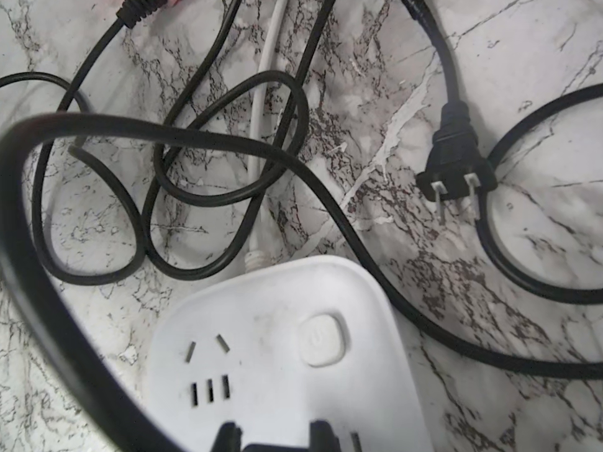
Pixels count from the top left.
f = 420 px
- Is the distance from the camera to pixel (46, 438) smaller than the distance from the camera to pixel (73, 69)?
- Yes
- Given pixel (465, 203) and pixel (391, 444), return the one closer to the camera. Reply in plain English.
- Checking pixel (465, 203) against pixel (391, 444), the one with less depth is pixel (391, 444).
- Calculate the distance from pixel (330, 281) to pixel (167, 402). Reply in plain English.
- From pixel (330, 281) to pixel (167, 402) it is 7.4 cm.
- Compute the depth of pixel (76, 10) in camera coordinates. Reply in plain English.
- The camera sees pixel (76, 10) at a depth of 30.4 cm.
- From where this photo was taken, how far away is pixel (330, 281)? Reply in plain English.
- Seen from the camera, pixel (330, 281) lies at a depth of 15.0 cm.
